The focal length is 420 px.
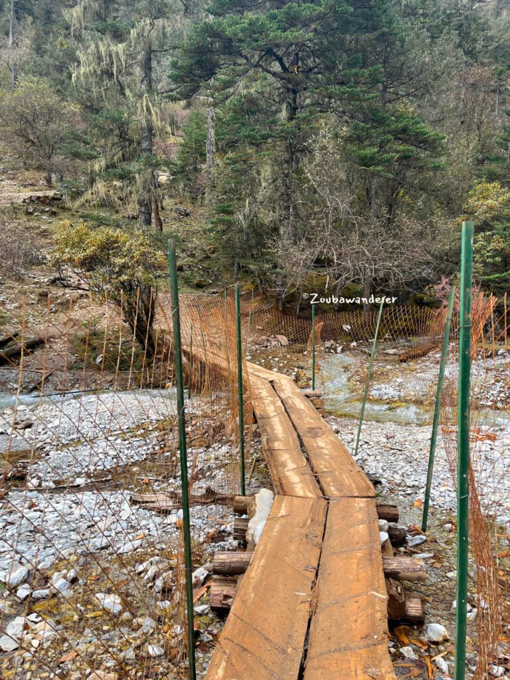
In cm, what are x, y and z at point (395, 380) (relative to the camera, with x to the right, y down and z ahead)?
(263, 75, 786)

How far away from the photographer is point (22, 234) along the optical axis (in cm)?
1088

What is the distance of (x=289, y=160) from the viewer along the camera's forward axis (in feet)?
37.7

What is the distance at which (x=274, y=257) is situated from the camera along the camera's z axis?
36.2ft

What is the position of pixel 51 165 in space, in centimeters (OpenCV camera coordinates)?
(-741, -637, 1528)

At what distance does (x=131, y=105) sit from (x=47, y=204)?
14.6 ft

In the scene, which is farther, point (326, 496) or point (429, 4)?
point (429, 4)

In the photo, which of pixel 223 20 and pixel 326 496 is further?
pixel 223 20

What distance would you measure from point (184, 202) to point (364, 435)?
14587 mm

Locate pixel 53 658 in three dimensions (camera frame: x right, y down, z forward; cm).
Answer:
(-94, 149, 197)

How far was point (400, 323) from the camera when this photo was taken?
420 inches

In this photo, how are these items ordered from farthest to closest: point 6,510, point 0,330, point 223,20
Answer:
1. point 223,20
2. point 0,330
3. point 6,510

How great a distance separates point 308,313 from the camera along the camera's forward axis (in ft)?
38.8

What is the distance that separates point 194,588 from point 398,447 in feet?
10.0

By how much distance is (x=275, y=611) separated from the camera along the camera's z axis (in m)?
1.77

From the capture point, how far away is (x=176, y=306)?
1469 mm

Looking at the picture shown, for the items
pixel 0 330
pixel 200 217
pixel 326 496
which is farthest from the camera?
pixel 200 217

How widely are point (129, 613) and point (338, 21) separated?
41.4 feet

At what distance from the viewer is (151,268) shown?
26.3ft

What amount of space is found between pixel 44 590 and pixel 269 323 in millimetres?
9090

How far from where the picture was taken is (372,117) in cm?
1007

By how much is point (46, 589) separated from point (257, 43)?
11.1 meters
